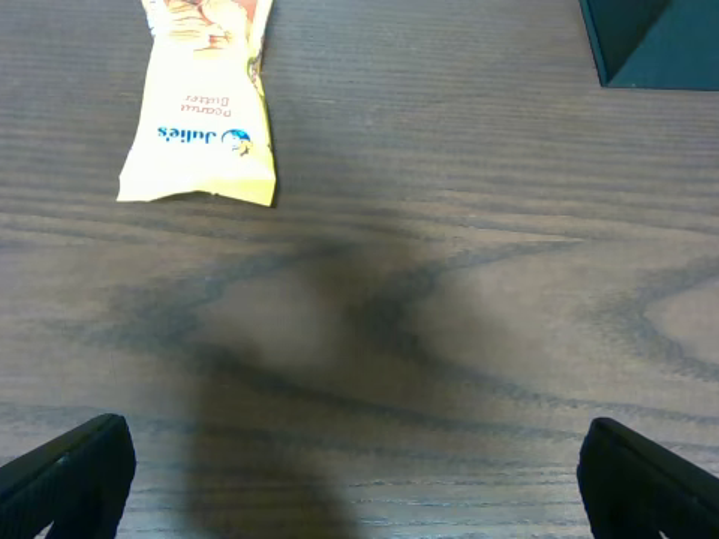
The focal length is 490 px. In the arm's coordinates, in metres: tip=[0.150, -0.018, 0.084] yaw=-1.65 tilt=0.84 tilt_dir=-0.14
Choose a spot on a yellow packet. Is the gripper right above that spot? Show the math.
Yellow packet: pixel (201, 150)
Going straight down, the gripper lands at: (330, 453)
Error right in the picture ≈ -0.059 m
Error up in the picture ≈ 0.119 m
Picture right, in the arm's axes = (cos(yaw), sin(yaw)) = (cos(-1.65), sin(-1.65)) = (-0.079, -0.997)
Picture up, in the arm's axes = (-sin(yaw), cos(yaw)) = (0.997, -0.079)
Move = error right × picture right + error up × picture up = -0.059 × (-0.079, -0.997) + 0.119 × (0.997, -0.079) = (0.123, 0.049) m
Goal = tip + move = (0.150, -0.018) + (0.123, 0.049) = (0.273, 0.031) m
Distance to move = √(0.123² + 0.049²) = 0.132 m
Lined up (within 0.02 m)? 0.132 ≥ 0.02, so no
